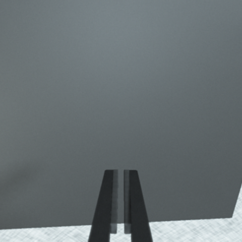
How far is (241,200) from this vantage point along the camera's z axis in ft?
0.960

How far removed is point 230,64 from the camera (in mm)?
150

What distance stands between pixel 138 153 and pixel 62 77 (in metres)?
0.084

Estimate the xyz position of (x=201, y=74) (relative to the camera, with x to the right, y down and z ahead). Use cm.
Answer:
(5.5, -3.2, 15.3)

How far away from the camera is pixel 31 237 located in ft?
1.034

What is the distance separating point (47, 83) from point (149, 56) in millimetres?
71

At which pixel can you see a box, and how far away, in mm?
(111, 104), 162 mm

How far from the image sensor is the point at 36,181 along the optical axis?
0.194 metres

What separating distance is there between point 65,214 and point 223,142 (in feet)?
0.518

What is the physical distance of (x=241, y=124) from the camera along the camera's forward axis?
173 millimetres

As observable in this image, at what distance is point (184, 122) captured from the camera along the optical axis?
0.171 m

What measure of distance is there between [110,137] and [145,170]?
0.045 metres

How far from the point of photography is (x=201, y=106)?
0.541 ft

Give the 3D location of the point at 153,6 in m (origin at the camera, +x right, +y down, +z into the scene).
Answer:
(0.019, -0.067, 0.132)

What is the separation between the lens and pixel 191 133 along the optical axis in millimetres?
176
